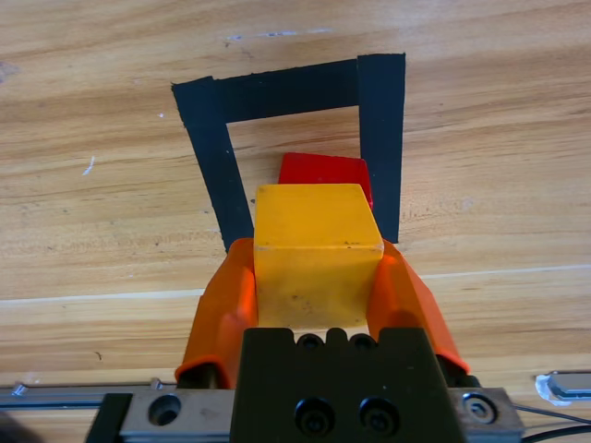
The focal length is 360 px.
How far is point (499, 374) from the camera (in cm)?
28.4
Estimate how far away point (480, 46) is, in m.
0.14
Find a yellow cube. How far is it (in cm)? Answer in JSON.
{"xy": [319, 244], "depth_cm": 11.6}
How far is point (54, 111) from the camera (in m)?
0.17
